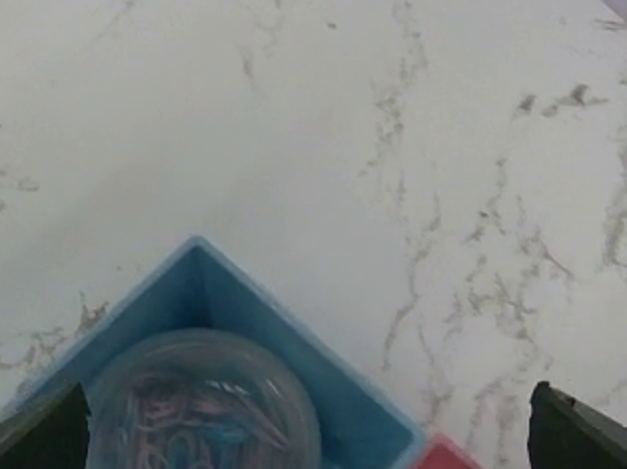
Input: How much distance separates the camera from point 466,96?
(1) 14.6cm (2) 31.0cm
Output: 2
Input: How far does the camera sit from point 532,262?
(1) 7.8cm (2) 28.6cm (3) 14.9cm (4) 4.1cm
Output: 2
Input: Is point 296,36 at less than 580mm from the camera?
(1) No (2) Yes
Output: 2
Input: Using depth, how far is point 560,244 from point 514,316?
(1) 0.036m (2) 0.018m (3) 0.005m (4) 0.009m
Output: 1
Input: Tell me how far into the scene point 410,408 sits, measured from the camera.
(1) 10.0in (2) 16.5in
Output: 1
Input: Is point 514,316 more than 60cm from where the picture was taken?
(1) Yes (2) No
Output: 2
